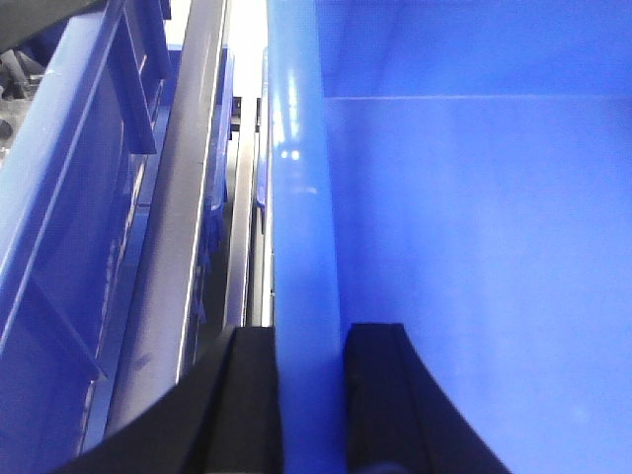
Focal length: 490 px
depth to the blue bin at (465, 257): 28.9 cm
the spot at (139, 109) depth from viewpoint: 35.5 cm
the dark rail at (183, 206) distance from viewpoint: 35.5 cm
